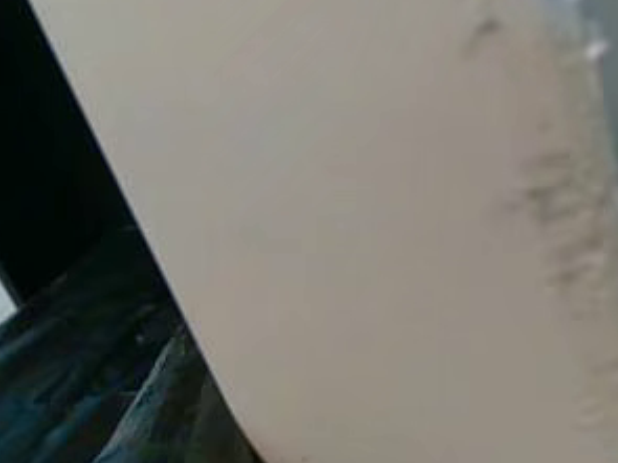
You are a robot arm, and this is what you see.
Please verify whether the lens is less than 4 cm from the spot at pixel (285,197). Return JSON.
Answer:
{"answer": false}
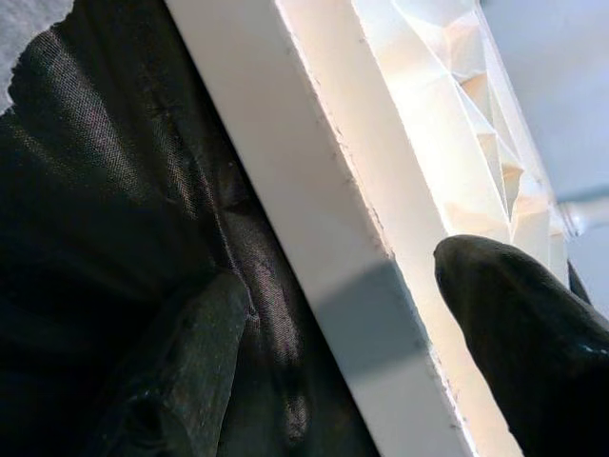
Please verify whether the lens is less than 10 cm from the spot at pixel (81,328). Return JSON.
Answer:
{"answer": true}
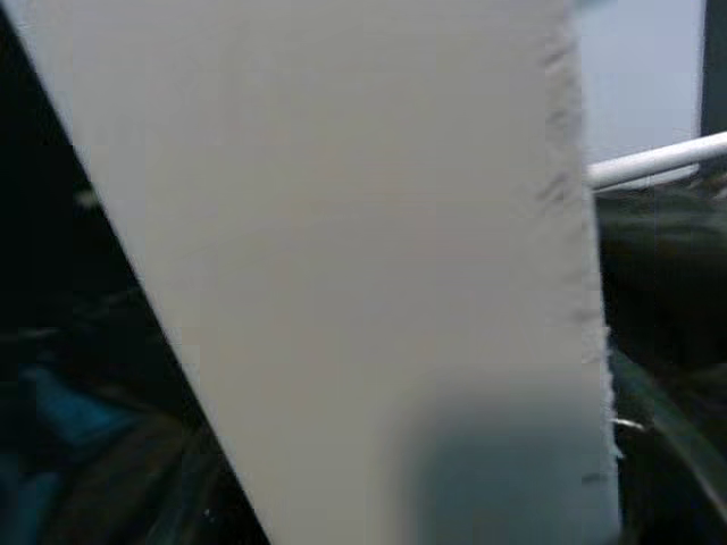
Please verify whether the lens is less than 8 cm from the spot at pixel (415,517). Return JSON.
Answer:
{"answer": true}
